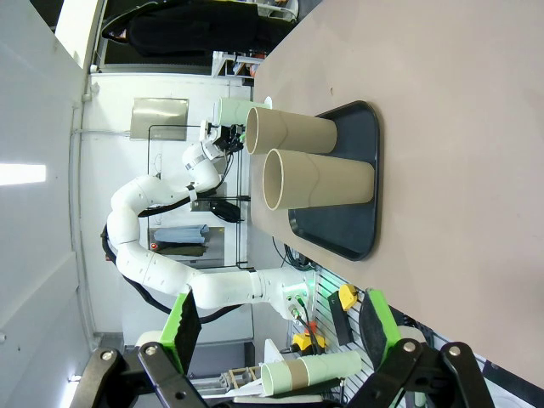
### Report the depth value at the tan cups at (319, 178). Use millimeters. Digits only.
411

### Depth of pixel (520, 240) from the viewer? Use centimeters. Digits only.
23.1

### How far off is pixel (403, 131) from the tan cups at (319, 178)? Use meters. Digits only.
0.137

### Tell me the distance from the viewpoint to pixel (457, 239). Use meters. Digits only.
0.311

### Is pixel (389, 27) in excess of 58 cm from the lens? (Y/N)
N

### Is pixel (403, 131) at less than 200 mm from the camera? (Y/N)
N

